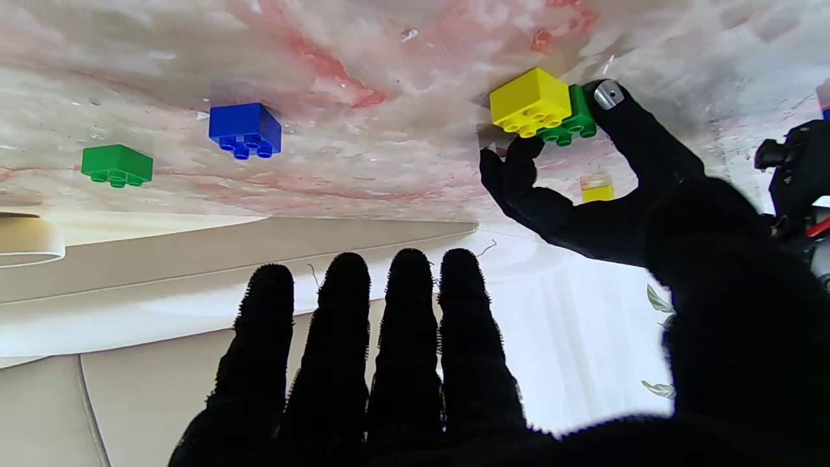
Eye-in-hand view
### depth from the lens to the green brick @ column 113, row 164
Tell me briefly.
It's roughly 255 mm from the lens.

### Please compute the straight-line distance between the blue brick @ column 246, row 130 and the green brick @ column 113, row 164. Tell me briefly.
Just about 129 mm.

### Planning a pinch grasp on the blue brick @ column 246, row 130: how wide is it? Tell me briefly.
It's about 42 mm across.

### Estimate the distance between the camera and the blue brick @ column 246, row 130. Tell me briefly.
The blue brick @ column 246, row 130 sits about 206 mm away.

